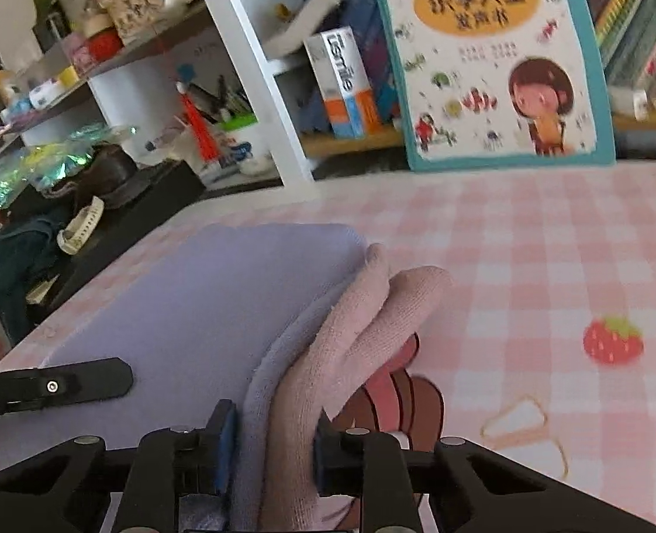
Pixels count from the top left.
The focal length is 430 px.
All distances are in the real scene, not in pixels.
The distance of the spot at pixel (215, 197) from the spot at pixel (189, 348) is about 54.6cm.
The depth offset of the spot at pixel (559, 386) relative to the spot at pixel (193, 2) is -35.5cm.
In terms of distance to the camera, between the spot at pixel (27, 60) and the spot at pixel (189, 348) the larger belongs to the spot at pixel (27, 60).
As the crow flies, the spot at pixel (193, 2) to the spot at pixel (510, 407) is 64.7cm.
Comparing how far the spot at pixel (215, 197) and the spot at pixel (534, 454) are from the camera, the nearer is the spot at pixel (534, 454).
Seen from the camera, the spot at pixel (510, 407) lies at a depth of 19.2cm.
